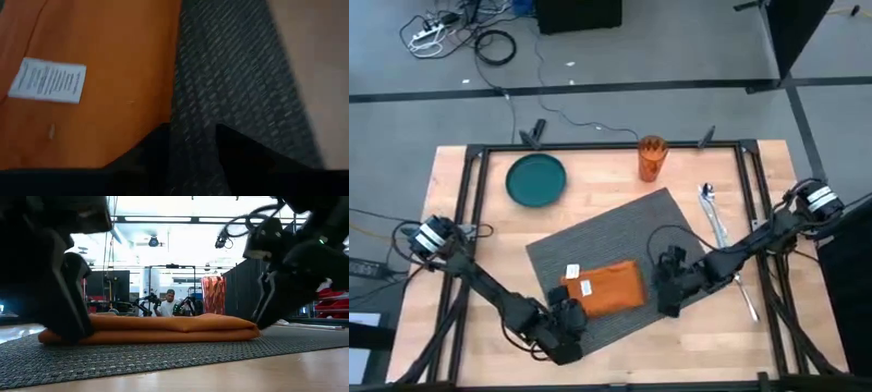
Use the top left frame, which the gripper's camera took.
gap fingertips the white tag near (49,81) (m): 0.105
